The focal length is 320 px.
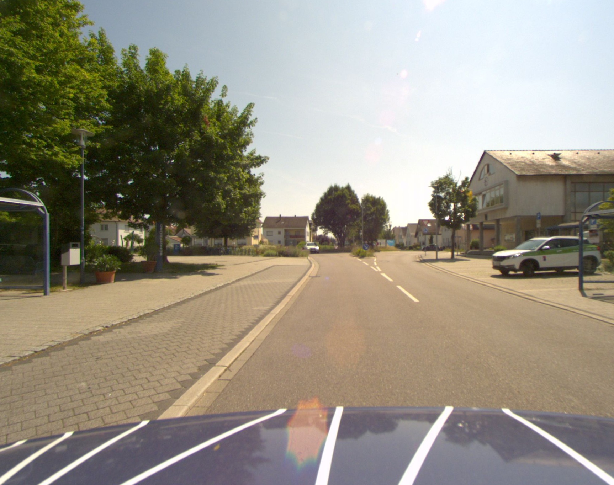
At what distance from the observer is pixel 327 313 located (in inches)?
296

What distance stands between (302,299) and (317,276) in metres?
6.35

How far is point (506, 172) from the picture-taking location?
95.3 feet

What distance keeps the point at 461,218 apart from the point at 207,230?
29577 millimetres

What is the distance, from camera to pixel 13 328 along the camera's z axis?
6.21m

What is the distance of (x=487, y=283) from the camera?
469 inches

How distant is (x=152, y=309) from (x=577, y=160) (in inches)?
1471

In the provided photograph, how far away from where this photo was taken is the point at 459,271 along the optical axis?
642 inches

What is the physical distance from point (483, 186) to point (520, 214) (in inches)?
313

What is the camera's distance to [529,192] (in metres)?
26.8

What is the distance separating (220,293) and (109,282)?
12.1 ft

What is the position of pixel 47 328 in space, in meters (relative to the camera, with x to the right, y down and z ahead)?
(-4.53, 1.52, 6.23)

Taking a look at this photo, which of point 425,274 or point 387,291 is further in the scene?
point 425,274

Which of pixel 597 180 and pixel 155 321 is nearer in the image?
pixel 155 321

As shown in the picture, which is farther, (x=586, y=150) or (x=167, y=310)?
(x=586, y=150)

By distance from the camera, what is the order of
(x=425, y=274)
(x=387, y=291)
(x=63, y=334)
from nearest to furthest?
1. (x=63, y=334)
2. (x=387, y=291)
3. (x=425, y=274)

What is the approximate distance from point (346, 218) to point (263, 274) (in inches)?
1340

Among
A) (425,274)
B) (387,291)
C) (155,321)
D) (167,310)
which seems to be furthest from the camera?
(425,274)

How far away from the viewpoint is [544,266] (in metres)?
12.4

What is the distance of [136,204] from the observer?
14.2 metres

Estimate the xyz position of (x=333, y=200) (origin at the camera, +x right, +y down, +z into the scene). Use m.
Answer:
(4.42, -6.54, 49.97)

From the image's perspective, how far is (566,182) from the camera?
2642cm

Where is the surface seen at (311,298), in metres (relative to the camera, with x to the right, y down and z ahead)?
(0.17, 1.67, 9.58)
